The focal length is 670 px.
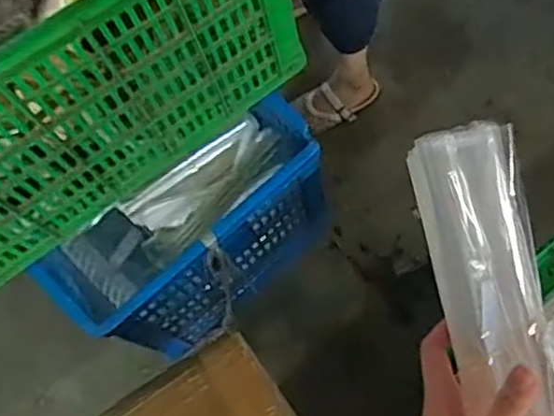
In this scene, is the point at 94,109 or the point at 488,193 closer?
the point at 488,193

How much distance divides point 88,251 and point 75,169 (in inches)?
14.43

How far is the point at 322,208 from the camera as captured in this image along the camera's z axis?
1437 millimetres

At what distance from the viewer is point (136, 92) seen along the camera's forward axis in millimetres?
961

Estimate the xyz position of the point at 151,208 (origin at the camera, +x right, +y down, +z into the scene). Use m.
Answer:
(-0.203, 0.004, 1.191)

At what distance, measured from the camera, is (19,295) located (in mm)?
1447

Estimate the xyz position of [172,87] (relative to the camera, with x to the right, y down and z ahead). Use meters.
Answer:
(-0.139, -0.165, 0.999)

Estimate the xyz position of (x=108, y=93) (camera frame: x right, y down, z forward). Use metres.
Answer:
(-0.207, -0.143, 0.928)

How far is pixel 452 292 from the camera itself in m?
0.410

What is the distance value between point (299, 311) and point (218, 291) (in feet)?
0.605

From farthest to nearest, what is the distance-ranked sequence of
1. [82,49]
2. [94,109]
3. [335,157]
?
[335,157] → [94,109] → [82,49]

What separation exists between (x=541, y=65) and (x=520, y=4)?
15.6 centimetres

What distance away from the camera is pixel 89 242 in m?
1.347

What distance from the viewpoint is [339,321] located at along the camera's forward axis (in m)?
1.368

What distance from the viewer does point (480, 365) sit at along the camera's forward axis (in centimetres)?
39.5

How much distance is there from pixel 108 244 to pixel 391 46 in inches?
31.61

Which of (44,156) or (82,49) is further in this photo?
(44,156)

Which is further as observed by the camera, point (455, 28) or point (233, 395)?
point (455, 28)

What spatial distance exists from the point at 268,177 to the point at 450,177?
2.632 feet

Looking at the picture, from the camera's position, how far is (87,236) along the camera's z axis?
4.413 ft

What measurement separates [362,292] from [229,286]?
29.9 cm

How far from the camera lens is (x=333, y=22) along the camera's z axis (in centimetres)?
135.6

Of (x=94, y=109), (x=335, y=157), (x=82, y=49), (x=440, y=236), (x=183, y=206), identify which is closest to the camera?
(x=440, y=236)
